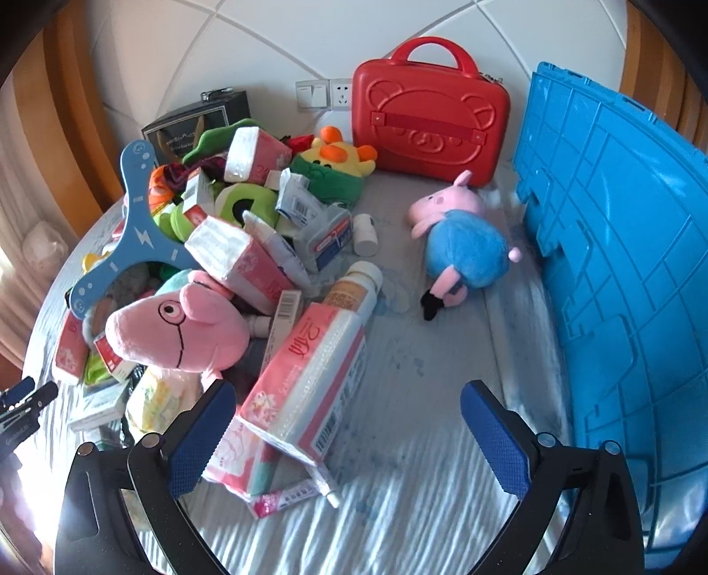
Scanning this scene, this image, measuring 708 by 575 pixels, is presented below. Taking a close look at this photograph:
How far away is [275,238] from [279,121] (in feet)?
1.69

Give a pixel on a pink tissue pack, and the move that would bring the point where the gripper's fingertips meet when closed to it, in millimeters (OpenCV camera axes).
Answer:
[310,389], offset (-26, 21, 43)

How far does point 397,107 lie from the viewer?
37.9 centimetres

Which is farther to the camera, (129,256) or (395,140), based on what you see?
(395,140)

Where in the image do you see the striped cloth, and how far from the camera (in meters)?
(421, 487), 0.206 meters

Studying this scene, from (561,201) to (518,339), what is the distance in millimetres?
177

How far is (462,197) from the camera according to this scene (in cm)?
33.2

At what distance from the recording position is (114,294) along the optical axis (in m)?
0.26

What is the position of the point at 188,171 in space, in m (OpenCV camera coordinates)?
(-0.271, -0.220, 0.364)

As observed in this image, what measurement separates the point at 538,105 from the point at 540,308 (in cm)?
29.4

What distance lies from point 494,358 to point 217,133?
0.56 m

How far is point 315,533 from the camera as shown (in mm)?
182

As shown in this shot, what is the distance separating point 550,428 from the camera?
0.716ft

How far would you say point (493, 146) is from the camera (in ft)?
1.24

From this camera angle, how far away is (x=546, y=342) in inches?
11.05

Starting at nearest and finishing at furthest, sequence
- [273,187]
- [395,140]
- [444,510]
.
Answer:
[444,510], [273,187], [395,140]

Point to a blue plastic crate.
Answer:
(620, 266)

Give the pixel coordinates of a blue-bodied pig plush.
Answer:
(460, 239)

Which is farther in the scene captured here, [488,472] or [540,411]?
[540,411]

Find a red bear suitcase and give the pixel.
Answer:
[429, 120]

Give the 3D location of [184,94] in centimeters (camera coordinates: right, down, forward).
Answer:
(-43.9, -55.4, 46.6)

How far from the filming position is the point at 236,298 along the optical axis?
0.26m
